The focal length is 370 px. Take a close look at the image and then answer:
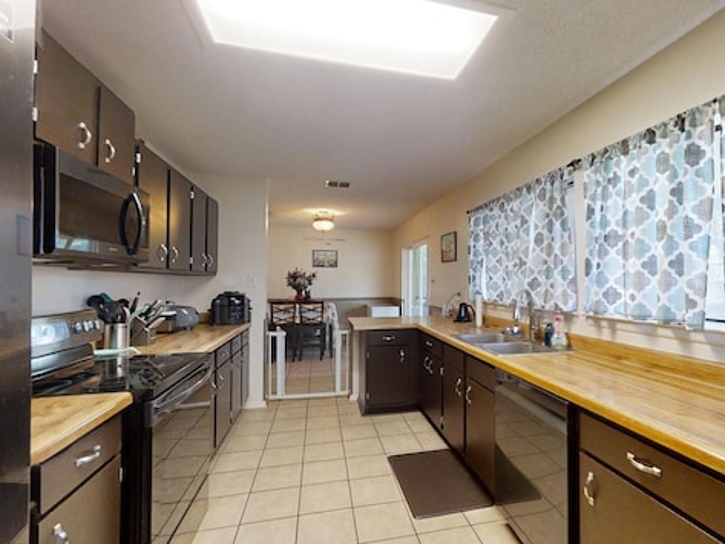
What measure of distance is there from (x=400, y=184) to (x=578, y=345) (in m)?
2.62

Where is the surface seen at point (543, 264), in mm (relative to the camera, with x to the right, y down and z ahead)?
(1235, -52, 2392)

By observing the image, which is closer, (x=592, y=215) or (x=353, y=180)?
(x=592, y=215)

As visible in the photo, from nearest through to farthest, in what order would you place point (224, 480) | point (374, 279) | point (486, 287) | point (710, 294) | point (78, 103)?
point (710, 294) → point (78, 103) → point (224, 480) → point (486, 287) → point (374, 279)

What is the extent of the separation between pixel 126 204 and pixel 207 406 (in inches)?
46.3

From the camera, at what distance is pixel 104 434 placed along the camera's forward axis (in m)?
1.30

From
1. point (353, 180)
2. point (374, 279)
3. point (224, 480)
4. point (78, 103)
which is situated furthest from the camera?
point (374, 279)

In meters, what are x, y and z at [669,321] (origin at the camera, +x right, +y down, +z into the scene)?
(1.31, 0.21, 1.44)

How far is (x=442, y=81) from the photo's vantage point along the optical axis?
1909 mm

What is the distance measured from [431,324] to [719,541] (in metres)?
2.77

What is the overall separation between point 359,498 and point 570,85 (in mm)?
2554

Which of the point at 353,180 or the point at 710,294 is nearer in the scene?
the point at 710,294

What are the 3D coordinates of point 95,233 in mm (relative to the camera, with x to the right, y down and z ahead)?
(-1036, -152, 1639)

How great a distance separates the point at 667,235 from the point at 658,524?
1.12 m

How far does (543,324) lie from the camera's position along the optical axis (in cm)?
240

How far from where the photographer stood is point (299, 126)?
261 cm

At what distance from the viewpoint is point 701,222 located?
131 centimetres

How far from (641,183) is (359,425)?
276 centimetres

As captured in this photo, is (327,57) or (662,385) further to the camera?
(327,57)

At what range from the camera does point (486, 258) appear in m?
3.31

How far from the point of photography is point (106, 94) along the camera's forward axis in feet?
6.21

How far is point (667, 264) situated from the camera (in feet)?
4.77

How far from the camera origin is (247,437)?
313 cm
